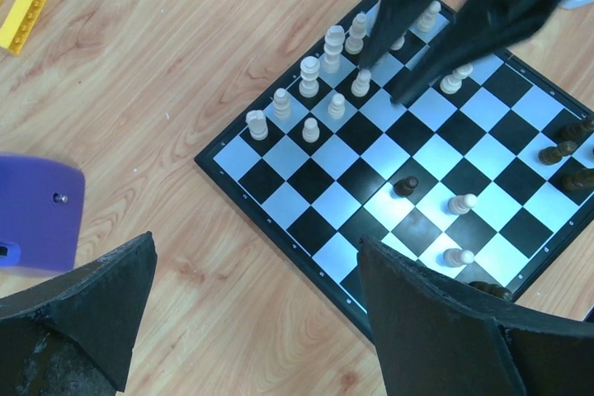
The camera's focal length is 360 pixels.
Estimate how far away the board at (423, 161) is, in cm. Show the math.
True size ≈ 27.9 cm
Opposite edges: (307, 276), (523, 62)
Apparent size = sqrt((523 - 307)^2 + (276 - 62)^2) = 304 px
Distance from the camera = focal length * true size / apparent size = 360 * 27.9 / 304 = 33.0 cm
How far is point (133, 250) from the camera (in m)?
0.12
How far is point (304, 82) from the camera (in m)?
0.32
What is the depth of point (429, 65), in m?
0.18
